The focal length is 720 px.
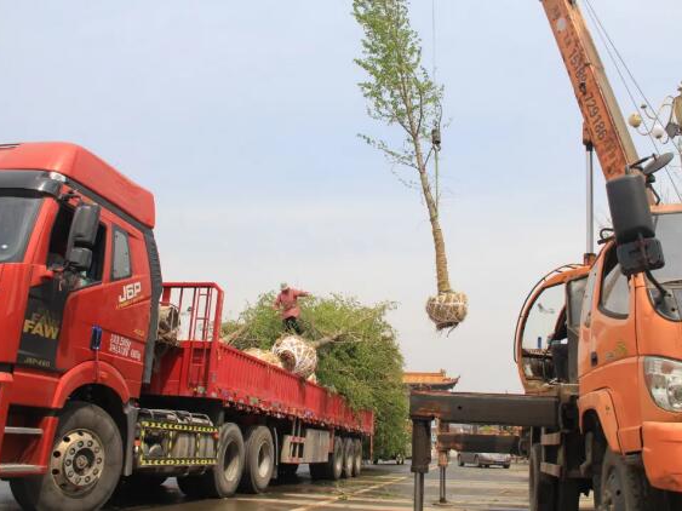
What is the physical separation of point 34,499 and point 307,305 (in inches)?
384

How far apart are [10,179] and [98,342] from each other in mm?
1706

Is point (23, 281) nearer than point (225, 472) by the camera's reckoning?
Yes

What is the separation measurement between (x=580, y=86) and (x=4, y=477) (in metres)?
9.05

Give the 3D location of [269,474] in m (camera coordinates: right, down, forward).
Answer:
(-1.18, 3.62, 11.87)

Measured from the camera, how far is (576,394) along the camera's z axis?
18.8 feet

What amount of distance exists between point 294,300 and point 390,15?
585 cm

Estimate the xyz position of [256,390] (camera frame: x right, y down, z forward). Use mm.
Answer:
(-1307, 2083, 11064)

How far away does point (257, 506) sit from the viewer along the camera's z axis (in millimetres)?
9562

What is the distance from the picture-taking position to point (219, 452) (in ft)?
33.0

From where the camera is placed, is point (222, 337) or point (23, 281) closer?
point (23, 281)

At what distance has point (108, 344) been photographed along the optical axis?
7124mm

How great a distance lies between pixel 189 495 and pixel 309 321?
210 inches

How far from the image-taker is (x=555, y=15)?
11.3m

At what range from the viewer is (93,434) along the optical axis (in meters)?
6.79

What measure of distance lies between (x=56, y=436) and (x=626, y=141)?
8167mm

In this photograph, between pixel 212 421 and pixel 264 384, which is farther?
pixel 264 384

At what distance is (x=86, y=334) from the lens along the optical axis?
22.2 feet

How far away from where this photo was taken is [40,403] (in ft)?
19.9

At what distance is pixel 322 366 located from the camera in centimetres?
1549

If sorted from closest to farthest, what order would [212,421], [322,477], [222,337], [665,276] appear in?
[665,276], [212,421], [222,337], [322,477]

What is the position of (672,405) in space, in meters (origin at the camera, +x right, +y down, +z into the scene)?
(1.62, 0.73, 3.47)

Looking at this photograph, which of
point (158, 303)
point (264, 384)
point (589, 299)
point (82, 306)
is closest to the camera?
point (589, 299)
